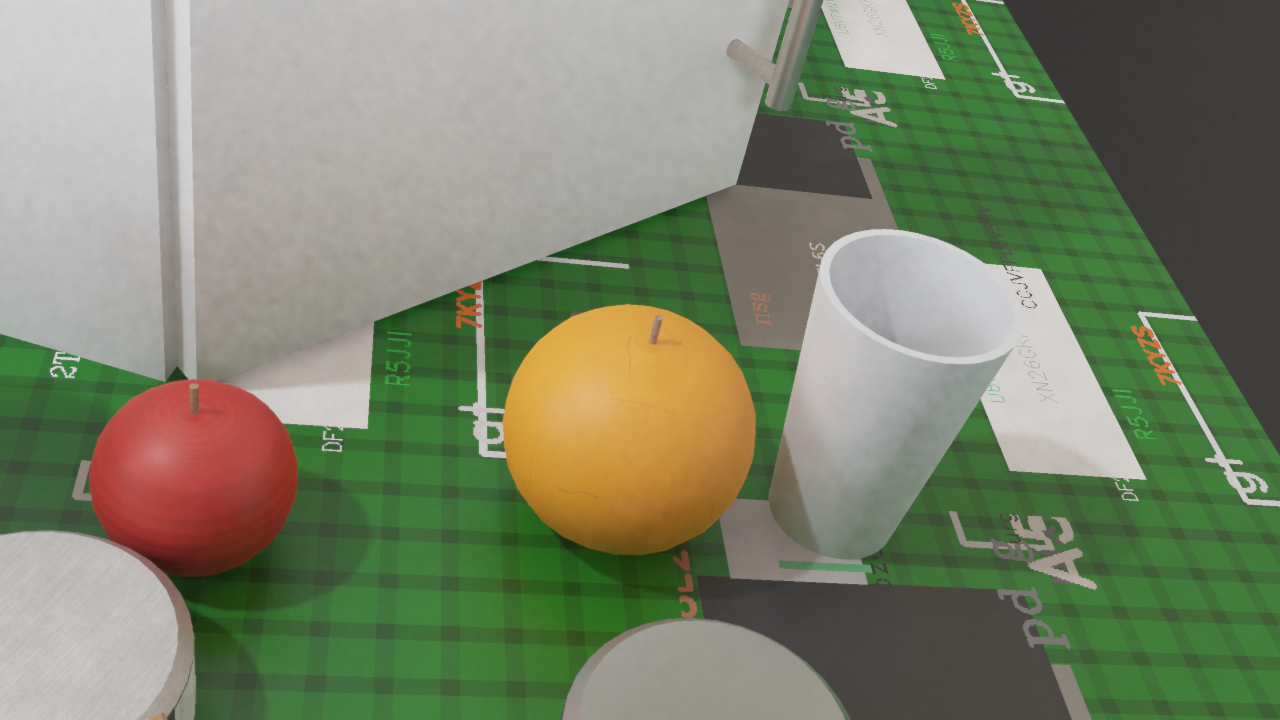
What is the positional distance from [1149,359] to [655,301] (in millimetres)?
222

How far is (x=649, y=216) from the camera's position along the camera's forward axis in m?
0.613

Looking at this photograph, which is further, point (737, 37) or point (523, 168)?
point (737, 37)

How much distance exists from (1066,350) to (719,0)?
0.701 ft

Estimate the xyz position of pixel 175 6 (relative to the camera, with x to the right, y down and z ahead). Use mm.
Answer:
(-132, -100, 394)

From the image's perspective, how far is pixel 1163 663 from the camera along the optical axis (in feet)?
1.572

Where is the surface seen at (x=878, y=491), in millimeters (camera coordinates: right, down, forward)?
(79, 43, 458)

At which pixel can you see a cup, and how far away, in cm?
[882,389], 42.5 cm

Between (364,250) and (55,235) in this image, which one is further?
(364,250)

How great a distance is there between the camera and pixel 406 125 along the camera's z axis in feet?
1.558

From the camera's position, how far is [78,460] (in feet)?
1.486

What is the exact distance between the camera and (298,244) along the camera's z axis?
1.555ft

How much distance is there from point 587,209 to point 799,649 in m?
0.214

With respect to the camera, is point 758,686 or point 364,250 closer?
point 758,686

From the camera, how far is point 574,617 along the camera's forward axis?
17.50 inches

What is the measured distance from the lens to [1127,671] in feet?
1.552

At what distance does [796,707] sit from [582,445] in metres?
0.099

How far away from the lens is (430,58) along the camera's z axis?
0.463 meters
